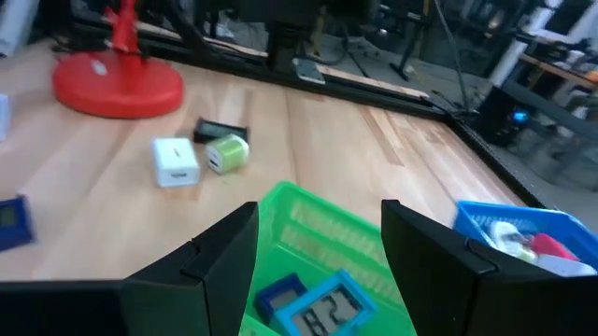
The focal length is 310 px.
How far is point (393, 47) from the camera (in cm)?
450.3
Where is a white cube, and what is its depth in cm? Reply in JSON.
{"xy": [177, 166], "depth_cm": 27.4}
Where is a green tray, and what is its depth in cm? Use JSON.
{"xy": [316, 241], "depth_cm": 24.6}
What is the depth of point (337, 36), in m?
4.534
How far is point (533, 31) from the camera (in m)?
3.447
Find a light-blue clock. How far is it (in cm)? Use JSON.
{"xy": [333, 309], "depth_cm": 19.5}
